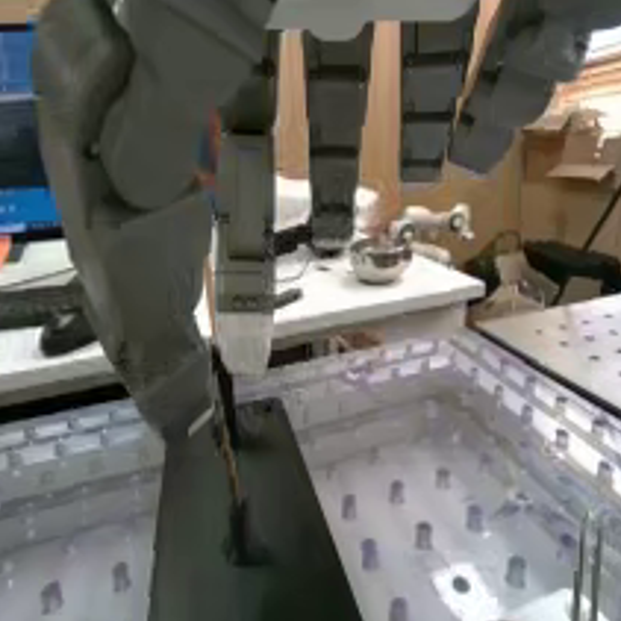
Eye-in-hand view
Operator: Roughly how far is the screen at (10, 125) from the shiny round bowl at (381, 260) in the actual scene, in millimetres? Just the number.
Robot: 771
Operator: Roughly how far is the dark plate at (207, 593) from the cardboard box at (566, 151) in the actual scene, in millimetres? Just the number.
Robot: 3150
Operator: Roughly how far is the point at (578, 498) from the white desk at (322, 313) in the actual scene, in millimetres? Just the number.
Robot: 457
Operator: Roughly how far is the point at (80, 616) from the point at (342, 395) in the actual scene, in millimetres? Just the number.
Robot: 170
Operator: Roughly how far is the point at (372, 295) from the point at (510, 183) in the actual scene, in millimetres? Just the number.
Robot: 2684
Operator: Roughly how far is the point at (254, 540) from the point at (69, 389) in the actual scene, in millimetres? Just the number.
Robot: 512
